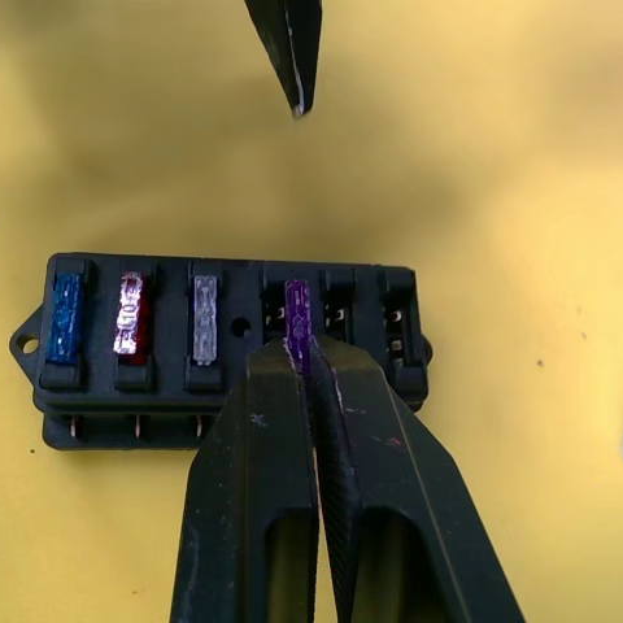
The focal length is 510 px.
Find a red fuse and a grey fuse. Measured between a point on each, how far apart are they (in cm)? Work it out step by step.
Red fuse: pixel (131, 344), depth ≈ 11.8 cm
Grey fuse: pixel (204, 282), depth ≈ 12.6 cm
Difference in the image plane ≈ 2.2 cm
Depth difference = 12.6 - 11.8 = 0.8 cm
Distance = √(difference in the image plane² + depth difference²) = √(2.2² + 0.8²) = 2.3 cm
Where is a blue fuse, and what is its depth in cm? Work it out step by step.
Position in the image: (68, 301)
Edges: (62, 364), (71, 272)
Apparent size = √((71 - 62)² + (364 - 272)²) = 92 px
Actual size ≈ 2.2 cm
Distance from the camera = focal length · actual size / apparent size = 510 · 2.2 / 92 = 12.2 cm
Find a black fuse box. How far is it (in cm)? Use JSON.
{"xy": [100, 396], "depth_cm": 11.6}
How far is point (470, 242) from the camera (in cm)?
16.3
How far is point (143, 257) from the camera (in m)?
0.129
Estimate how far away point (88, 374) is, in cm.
11.8
